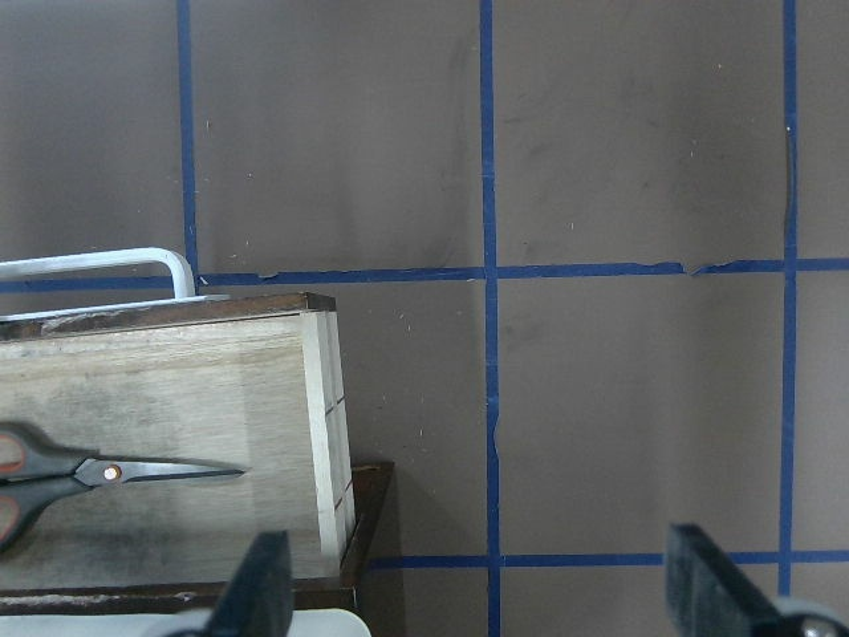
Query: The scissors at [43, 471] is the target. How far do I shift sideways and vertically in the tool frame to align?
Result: 25.4 centimeters to the left; 6.0 centimeters down
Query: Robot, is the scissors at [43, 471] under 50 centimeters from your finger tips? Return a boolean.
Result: true
